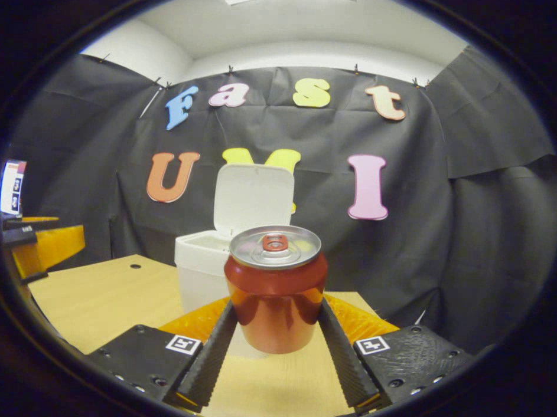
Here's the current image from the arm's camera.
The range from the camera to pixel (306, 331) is 108 millimetres.
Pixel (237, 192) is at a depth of 462 millimetres.
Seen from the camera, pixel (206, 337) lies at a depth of 72 millimetres.
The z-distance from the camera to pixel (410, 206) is 649 millimetres.
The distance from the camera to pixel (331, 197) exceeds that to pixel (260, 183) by 272 millimetres.
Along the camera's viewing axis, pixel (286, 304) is 90 millimetres out.
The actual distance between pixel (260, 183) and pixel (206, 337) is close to 410 millimetres.
